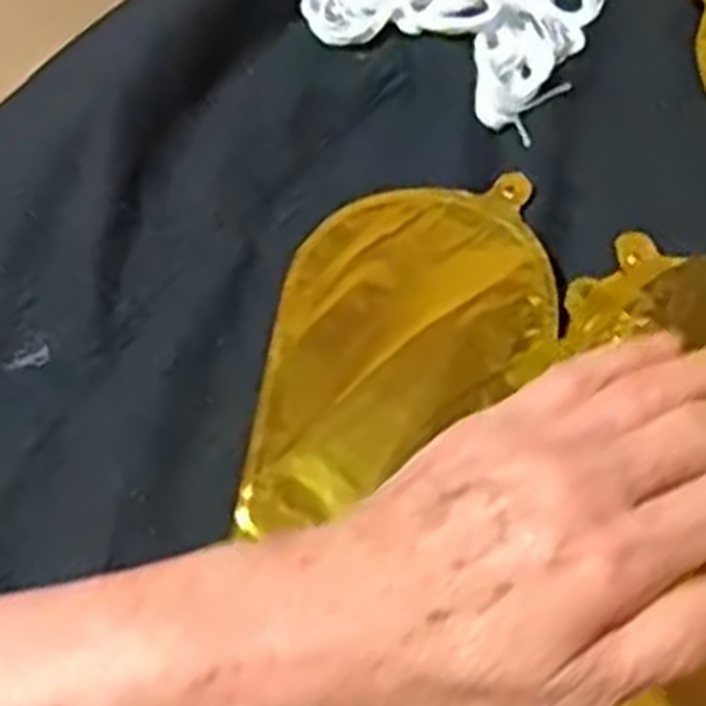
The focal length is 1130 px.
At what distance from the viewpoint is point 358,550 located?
30.5 cm

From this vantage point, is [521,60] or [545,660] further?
[521,60]

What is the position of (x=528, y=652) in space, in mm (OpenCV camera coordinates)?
(45, 77, 288)

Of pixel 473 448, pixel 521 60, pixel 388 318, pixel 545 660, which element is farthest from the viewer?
pixel 521 60

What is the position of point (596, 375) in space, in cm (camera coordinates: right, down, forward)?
(7.3, 0.7, 33.8)

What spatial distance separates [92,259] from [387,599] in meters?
0.224

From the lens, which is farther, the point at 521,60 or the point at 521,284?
the point at 521,60

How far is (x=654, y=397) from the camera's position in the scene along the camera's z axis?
33.1cm

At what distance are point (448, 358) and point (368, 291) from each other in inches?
1.76

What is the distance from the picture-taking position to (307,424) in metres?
0.430

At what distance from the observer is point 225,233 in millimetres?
471

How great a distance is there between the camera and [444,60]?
50.8 cm

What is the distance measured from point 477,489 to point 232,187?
0.715 feet

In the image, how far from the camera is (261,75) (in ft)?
1.648

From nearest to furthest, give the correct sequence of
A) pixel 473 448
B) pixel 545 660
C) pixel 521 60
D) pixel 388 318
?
pixel 545 660
pixel 473 448
pixel 388 318
pixel 521 60

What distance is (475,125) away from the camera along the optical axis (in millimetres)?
493

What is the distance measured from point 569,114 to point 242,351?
0.585ft

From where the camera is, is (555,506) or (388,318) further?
(388,318)

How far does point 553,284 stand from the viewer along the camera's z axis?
0.452 metres

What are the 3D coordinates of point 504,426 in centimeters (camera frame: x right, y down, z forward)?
(4.4, 2.1, 33.0)

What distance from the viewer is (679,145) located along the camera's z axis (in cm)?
48.7

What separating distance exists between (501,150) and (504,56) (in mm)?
46

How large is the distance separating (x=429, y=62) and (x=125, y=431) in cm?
21.3
